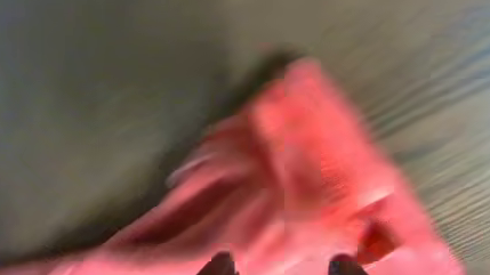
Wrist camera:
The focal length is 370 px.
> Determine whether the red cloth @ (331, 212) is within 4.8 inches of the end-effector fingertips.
Yes.
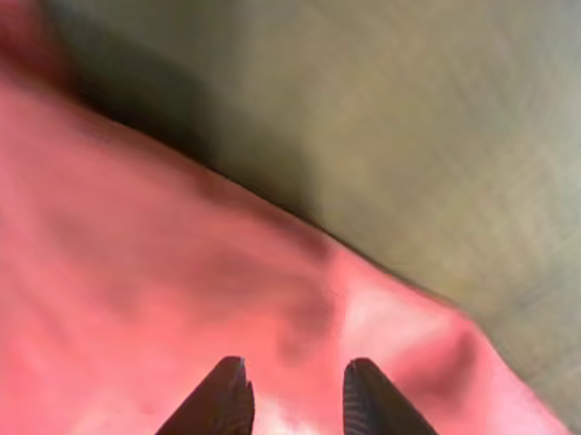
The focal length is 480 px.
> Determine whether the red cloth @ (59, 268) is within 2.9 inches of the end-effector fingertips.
No.
